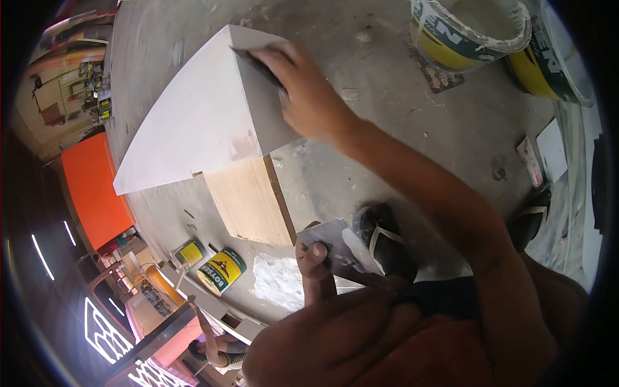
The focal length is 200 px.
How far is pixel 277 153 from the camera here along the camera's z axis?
0.518 meters

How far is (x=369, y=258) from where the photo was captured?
0.571 feet

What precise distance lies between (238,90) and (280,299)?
99.8 cm

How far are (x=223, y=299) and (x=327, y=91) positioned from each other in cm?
197.6

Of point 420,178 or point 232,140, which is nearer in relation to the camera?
point 420,178

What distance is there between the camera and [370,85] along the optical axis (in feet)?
1.143

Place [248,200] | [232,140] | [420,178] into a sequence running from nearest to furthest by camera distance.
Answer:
1. [420,178]
2. [232,140]
3. [248,200]

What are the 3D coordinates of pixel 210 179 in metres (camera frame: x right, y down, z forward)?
(-0.179, -0.011, 0.339)

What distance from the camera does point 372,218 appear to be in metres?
0.443

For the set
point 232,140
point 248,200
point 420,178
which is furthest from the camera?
point 248,200

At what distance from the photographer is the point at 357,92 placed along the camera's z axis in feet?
1.197

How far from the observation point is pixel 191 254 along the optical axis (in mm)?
984

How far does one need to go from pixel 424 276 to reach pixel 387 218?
22.5 centimetres

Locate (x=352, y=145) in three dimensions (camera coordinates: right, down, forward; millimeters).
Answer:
(51, -45, 216)

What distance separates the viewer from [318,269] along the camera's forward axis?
0.812 feet

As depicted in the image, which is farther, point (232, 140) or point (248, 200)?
point (248, 200)

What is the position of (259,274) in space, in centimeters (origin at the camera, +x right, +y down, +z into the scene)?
(-22.9, 43.1, 86.8)

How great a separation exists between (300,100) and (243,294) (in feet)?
4.286

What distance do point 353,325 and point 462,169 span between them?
0.353 metres

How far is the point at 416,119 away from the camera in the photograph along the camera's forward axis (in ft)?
1.093

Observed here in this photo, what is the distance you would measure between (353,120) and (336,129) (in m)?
0.033

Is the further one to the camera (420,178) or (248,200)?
(248,200)

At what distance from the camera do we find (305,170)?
20.01 inches
